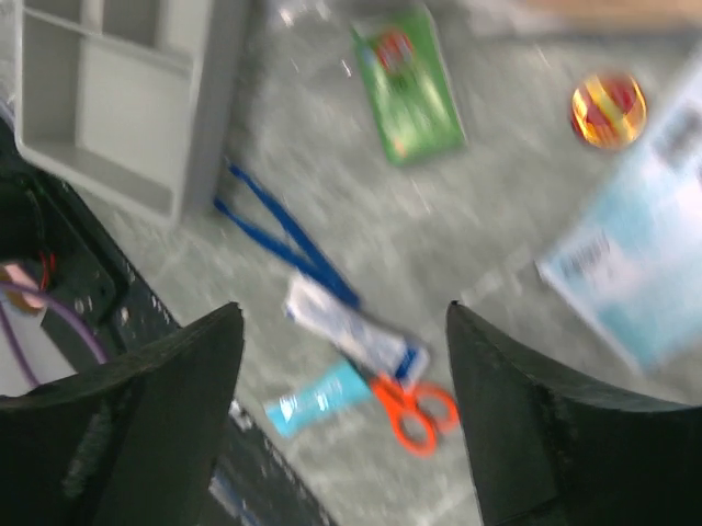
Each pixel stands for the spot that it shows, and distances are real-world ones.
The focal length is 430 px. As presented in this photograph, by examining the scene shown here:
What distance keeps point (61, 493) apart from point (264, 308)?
20.2 cm

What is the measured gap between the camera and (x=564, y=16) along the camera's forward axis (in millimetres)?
163

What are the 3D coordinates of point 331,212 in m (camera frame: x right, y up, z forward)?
(-0.015, 0.026, 0.231)

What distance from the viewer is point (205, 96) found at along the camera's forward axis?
21.6cm

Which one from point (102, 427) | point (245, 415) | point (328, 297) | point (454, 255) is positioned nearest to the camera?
point (102, 427)

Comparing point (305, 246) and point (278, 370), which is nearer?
point (305, 246)

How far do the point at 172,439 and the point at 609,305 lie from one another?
0.175 m

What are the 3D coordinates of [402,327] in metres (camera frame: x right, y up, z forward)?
(0.023, -0.035, 0.230)

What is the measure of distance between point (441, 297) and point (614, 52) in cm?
12.6

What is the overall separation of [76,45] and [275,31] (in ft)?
0.500

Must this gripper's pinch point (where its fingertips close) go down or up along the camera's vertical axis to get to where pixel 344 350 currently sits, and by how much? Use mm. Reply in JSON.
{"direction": "down", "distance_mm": 31}

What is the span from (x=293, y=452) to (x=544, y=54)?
0.866 feet

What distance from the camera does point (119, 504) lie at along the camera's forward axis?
0.075 meters

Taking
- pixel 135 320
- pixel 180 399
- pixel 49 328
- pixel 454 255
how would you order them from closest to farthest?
pixel 180 399
pixel 454 255
pixel 135 320
pixel 49 328

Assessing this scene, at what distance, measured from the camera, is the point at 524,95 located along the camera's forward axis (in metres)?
0.182

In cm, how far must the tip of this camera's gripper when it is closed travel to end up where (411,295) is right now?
8.0

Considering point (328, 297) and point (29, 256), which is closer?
point (328, 297)

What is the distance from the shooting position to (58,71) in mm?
275

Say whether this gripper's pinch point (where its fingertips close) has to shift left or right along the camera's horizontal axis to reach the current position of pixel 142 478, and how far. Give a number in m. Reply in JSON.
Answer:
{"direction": "left", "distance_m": 0.036}

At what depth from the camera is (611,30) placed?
0.539ft

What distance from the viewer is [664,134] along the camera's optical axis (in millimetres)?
164

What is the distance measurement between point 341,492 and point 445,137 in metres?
0.224

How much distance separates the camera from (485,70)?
18.6 centimetres

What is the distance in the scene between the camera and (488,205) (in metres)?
0.197

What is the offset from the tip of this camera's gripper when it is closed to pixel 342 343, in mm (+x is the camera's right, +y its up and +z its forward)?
(-4, -28, 90)

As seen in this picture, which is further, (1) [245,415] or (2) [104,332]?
(2) [104,332]

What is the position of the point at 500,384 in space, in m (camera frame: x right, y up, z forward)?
(0.030, -0.026, 0.092)
